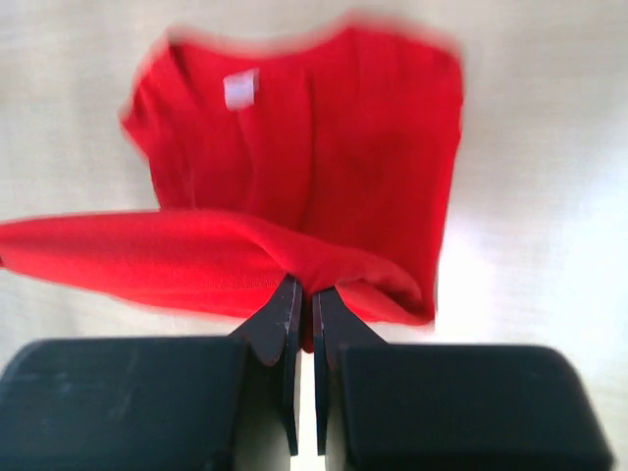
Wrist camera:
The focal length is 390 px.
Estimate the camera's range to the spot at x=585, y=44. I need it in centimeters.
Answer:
20.8 centimeters or so.
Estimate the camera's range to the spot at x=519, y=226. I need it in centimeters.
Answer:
24.6 centimeters or so.
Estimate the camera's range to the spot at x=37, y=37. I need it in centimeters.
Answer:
37.3 centimeters or so.
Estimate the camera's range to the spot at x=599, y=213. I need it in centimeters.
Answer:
22.6 centimeters or so.
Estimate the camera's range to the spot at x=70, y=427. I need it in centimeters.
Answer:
3.0 centimeters or so.
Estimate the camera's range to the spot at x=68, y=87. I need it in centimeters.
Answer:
37.5 centimeters or so.
